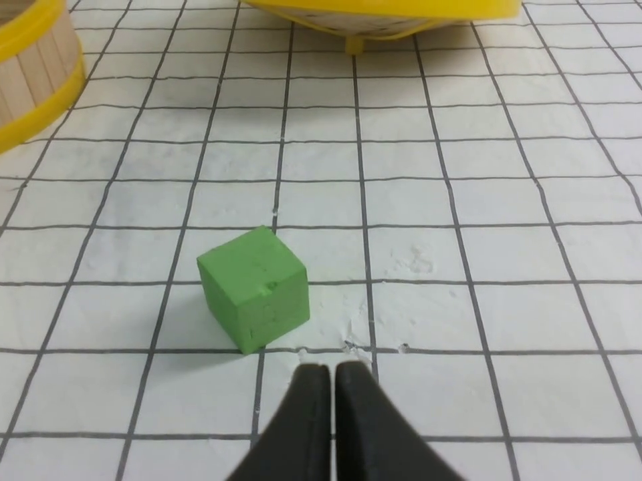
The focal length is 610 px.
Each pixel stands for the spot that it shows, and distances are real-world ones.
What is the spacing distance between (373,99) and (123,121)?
0.544 ft

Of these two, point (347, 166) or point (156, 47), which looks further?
point (156, 47)

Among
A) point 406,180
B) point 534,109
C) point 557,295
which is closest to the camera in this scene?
point 557,295

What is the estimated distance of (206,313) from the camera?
276 mm

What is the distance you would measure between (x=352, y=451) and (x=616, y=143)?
341 mm

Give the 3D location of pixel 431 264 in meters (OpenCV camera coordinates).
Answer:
(0.053, 0.012, 0.296)

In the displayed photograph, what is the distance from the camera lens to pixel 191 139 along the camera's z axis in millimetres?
381

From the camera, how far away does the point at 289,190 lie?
34.2 cm

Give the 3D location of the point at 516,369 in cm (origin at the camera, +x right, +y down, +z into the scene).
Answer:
(8.1, 5.3, 25.2)

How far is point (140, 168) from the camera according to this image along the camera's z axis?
357 millimetres

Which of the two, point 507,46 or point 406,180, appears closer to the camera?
point 406,180

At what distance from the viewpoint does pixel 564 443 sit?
8.99 inches

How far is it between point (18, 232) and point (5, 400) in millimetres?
106

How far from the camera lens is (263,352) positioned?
0.259 metres

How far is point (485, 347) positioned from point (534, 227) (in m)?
0.086

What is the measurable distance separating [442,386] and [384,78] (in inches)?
10.09

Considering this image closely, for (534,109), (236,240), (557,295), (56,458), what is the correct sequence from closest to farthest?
(56,458) < (236,240) < (557,295) < (534,109)

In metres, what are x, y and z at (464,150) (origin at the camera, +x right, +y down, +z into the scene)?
(0.086, -0.054, 0.367)

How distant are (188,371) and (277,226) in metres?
0.097

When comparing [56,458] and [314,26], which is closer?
[56,458]

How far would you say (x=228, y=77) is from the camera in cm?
43.9

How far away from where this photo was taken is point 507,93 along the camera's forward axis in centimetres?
41.5

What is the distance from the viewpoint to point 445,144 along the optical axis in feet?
1.223
